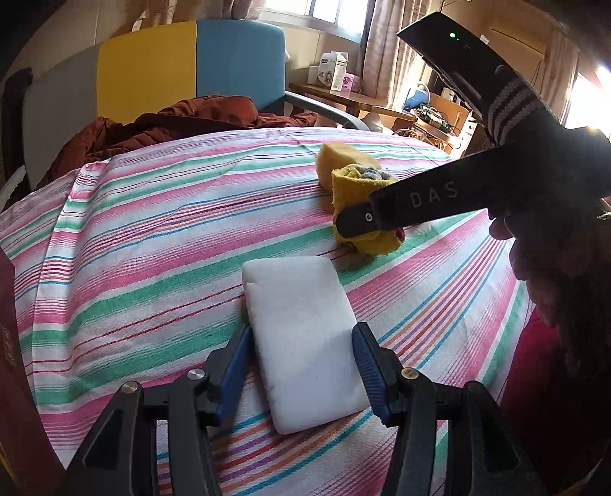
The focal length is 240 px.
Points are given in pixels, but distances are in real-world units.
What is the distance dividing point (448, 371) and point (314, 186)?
0.223m

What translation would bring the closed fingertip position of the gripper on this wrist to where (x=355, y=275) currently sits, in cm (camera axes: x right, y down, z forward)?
(4.1, -2.8, 4.0)

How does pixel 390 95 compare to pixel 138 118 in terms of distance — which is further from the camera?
pixel 390 95

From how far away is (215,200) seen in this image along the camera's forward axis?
20.4 cm

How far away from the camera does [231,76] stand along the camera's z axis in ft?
2.079

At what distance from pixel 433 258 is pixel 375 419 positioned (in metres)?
0.160

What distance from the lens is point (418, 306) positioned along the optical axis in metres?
0.159

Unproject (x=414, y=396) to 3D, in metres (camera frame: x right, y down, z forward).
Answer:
(0.037, 0.042, 0.061)

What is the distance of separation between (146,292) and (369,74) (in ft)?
5.383

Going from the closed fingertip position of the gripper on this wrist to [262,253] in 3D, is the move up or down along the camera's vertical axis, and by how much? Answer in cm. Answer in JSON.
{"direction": "up", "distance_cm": 4.5}

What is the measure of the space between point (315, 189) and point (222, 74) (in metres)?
0.781

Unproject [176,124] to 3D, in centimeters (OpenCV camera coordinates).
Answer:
(-24.7, -28.4, 35.9)

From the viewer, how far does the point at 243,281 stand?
13.0 centimetres

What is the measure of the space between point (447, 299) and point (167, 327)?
0.207m

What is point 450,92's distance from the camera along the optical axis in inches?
55.20

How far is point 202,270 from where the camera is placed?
14.9 centimetres

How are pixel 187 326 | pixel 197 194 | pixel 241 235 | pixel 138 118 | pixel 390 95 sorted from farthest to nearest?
1. pixel 390 95
2. pixel 138 118
3. pixel 197 194
4. pixel 241 235
5. pixel 187 326

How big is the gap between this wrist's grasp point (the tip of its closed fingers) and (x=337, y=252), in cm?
7.7

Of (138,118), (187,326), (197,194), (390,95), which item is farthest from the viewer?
(390,95)

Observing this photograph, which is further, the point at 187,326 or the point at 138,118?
the point at 138,118

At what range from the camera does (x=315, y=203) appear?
0.747 feet

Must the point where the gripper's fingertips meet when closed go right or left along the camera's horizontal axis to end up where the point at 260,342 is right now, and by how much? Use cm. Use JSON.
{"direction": "left", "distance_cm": 1.9}

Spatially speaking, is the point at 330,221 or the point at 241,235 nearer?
the point at 241,235

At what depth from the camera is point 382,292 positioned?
16.3cm

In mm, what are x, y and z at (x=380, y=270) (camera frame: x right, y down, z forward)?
(63, 3, 179)

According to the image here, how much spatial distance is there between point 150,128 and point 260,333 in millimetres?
483

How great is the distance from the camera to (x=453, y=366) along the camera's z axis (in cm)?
12.6
